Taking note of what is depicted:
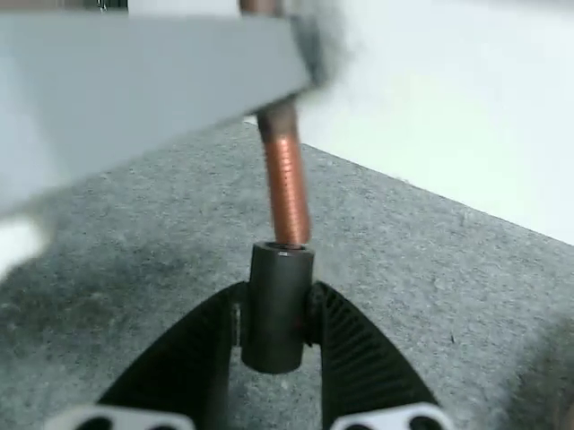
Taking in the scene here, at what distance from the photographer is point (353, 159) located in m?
0.529

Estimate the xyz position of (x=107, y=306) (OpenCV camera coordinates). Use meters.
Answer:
(-0.128, 0.062, 0.274)

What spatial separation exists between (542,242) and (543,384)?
193mm

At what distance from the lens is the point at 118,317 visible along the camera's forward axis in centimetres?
26.8

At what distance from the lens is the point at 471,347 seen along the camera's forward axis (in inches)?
11.10

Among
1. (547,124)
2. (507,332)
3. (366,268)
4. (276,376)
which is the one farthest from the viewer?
(547,124)

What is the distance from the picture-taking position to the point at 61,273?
0.296m

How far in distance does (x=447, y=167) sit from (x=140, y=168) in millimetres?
343

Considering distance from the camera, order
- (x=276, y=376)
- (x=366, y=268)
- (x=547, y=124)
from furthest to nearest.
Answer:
(x=547, y=124) → (x=366, y=268) → (x=276, y=376)

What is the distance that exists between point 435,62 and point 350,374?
41.3cm

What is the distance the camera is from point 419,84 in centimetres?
44.4

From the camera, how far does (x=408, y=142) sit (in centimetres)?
47.7

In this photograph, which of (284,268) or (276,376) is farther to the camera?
(276,376)

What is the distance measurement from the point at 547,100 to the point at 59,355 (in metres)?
0.445

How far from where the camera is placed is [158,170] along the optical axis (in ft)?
1.460

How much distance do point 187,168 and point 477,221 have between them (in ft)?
1.059

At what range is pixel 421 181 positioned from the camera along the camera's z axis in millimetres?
486

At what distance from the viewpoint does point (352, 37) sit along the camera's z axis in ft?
1.533

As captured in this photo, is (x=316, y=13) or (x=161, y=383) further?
(x=316, y=13)

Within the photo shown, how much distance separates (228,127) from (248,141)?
2.21 inches

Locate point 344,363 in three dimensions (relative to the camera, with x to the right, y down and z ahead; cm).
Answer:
(1.1, 3.3, 9.1)

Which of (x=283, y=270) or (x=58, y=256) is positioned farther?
(x=58, y=256)

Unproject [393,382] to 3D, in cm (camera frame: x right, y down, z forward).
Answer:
(2.0, 3.4, 8.3)
